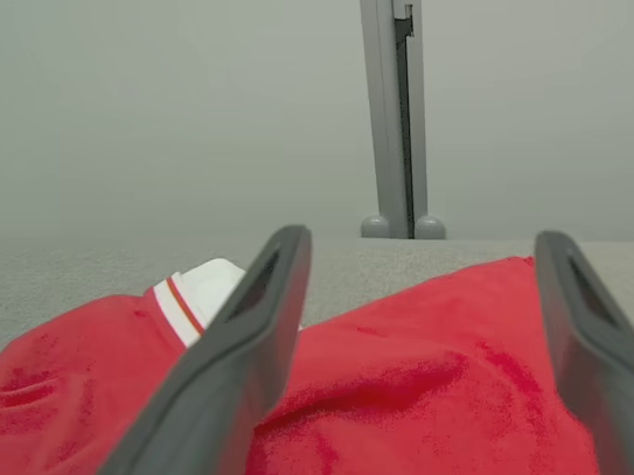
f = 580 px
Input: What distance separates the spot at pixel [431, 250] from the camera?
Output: 418 millimetres
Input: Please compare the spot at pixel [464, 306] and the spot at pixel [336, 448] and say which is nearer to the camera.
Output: the spot at pixel [336, 448]
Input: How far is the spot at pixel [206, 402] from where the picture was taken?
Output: 74 millimetres
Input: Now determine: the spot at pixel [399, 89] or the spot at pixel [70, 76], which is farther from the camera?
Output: the spot at pixel [70, 76]
